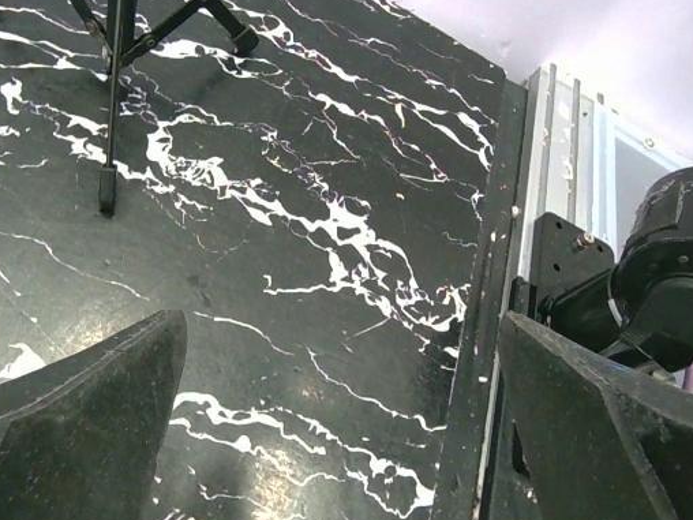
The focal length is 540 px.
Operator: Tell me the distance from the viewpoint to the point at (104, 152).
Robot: 286 mm
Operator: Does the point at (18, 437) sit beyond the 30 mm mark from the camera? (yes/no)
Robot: Yes
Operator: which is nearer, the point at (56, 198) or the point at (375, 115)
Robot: The point at (56, 198)
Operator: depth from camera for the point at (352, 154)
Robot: 360 mm
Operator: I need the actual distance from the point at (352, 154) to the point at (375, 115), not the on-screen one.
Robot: 47 mm
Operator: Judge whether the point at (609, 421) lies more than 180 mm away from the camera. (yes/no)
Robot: No
